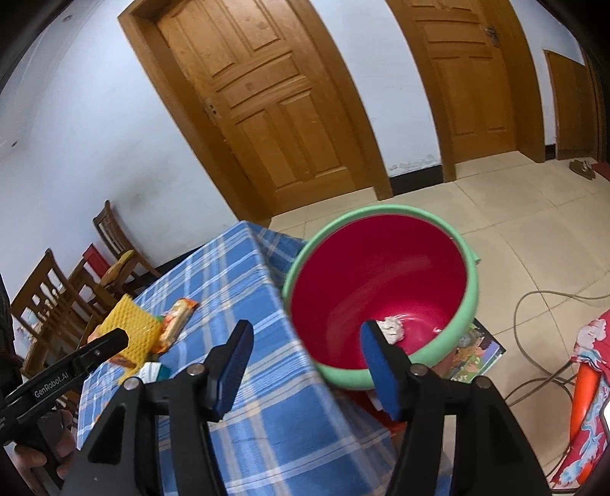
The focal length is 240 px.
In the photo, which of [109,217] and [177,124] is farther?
[109,217]

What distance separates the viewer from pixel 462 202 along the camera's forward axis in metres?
1.01

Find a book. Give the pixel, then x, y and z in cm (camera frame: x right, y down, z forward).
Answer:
[476, 351], at (32.8, 16.4, 33.7)

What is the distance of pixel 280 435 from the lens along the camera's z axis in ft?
0.49

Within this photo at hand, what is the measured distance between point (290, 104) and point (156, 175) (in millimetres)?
998

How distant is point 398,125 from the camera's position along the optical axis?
1.01 metres

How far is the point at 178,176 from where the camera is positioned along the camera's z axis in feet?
4.22

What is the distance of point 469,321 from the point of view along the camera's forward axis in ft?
0.54

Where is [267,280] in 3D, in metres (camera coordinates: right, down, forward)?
(-0.049, 0.019, 0.300)

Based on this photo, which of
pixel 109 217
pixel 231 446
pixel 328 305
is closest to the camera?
pixel 231 446

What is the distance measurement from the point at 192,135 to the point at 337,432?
1469 mm

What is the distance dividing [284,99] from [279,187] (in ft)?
2.08

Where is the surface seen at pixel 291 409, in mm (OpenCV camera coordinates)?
(-11, 116, 163)

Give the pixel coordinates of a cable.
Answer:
(516, 318)

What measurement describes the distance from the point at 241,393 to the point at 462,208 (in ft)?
4.08

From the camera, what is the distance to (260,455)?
139mm

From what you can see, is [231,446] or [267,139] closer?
[231,446]

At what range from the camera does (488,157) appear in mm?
1164

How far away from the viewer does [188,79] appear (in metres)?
1.02
